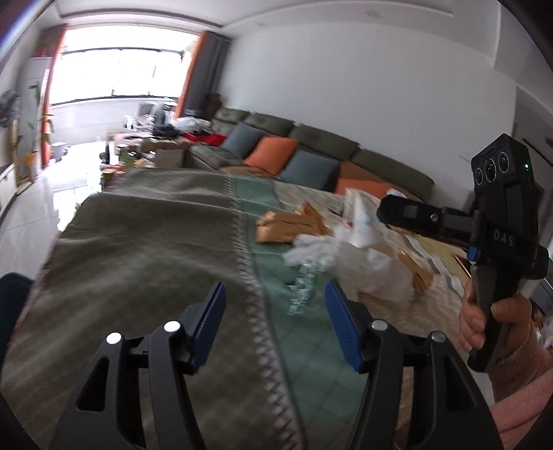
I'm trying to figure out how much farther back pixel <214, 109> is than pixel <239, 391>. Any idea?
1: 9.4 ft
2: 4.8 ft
1

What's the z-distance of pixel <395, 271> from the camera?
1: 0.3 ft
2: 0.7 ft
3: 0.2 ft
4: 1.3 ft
2

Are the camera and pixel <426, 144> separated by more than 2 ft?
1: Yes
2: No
1

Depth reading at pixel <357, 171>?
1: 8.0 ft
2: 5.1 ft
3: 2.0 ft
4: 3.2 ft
2

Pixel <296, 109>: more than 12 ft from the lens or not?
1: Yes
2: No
2

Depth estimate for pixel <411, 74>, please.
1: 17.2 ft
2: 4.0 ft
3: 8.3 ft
2

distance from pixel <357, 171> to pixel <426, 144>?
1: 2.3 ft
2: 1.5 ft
1

